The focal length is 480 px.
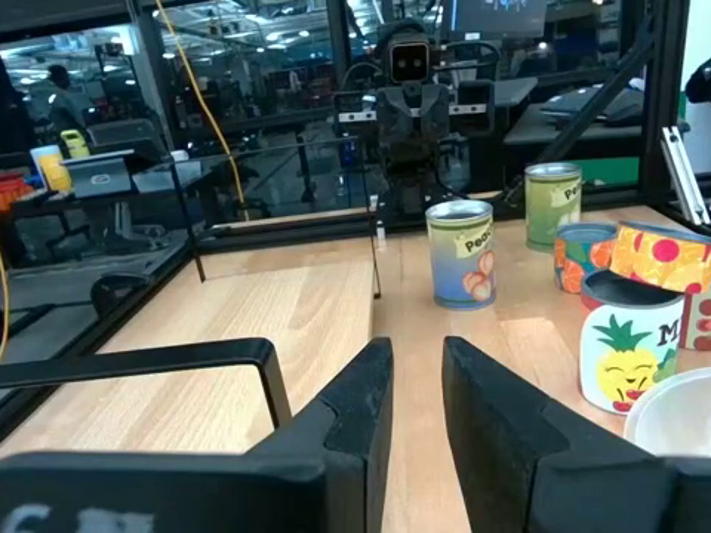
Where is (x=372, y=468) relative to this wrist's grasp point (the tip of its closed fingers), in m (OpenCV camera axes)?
(-0.011, 0.007, -0.044)

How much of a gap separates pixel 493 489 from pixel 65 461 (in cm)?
5.8

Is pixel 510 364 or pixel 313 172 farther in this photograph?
pixel 313 172

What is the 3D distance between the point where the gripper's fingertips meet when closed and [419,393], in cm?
28.0

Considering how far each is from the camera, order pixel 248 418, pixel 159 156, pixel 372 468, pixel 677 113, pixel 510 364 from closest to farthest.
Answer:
pixel 372 468
pixel 248 418
pixel 510 364
pixel 677 113
pixel 159 156

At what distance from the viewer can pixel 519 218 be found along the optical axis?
2.391ft

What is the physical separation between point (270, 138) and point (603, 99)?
288.7 centimetres

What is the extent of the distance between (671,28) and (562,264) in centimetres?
38.5

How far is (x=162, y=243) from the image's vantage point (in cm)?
297.6

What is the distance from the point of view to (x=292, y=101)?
127.49 inches

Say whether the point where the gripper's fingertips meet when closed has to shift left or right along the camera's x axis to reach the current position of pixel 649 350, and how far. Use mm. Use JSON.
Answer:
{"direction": "right", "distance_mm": 173}

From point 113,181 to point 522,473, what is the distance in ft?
6.95

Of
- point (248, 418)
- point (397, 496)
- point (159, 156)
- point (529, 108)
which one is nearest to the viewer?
point (397, 496)

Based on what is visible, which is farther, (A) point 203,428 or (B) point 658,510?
(A) point 203,428

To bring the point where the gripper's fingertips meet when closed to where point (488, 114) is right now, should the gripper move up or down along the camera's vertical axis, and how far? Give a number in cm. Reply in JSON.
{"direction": "up", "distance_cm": 19.7}

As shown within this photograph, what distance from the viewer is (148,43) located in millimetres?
3070

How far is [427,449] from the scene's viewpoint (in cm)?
31.8

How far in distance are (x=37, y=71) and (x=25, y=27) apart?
268mm

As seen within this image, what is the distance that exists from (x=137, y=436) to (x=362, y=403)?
0.28 meters

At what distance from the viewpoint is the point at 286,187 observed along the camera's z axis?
3.43 m

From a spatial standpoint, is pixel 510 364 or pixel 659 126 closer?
pixel 510 364

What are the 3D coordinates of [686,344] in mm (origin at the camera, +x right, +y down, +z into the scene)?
(268, 63, 376)

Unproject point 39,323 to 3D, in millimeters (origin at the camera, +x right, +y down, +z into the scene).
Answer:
(-1771, 320, 2718)

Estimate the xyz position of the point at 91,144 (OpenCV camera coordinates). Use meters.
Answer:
(-1.190, -0.551, 2.189)

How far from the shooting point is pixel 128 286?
63.6cm

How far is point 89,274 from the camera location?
11.042 ft

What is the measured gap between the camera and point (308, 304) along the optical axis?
45.2cm
